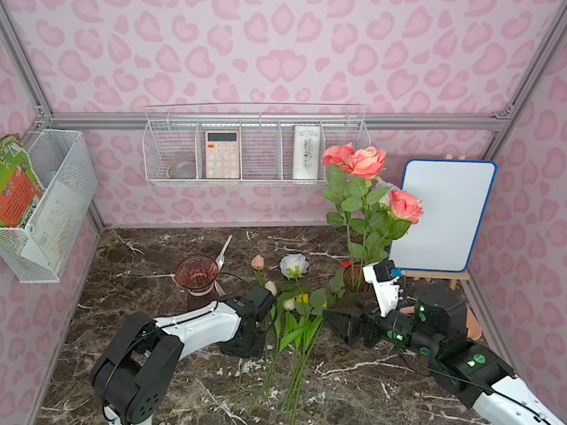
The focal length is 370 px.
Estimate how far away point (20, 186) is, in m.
0.77
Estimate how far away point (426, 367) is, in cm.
91.9
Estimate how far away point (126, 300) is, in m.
1.06
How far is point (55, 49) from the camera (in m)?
0.85
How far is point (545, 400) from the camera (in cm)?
89.2
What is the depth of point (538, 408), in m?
0.48
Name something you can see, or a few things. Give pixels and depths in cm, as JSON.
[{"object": "blue framed whiteboard", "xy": [454, 195], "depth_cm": 90.3}, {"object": "pink calculator", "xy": [222, 147], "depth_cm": 95.5}, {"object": "green red book", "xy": [3, 189], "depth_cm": 72.7}, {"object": "white mesh side basket", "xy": [39, 251], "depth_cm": 73.5}, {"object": "round metal tin", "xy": [182, 170], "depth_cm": 95.0}, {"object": "white remote control", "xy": [306, 145], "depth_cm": 93.8}]
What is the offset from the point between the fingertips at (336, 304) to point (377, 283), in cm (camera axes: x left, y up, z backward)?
-5.2, 4.7, 8.7
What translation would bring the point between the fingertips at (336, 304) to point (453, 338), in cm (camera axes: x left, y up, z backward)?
-13.9, -2.9, 17.0
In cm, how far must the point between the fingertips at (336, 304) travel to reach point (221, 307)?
22.9
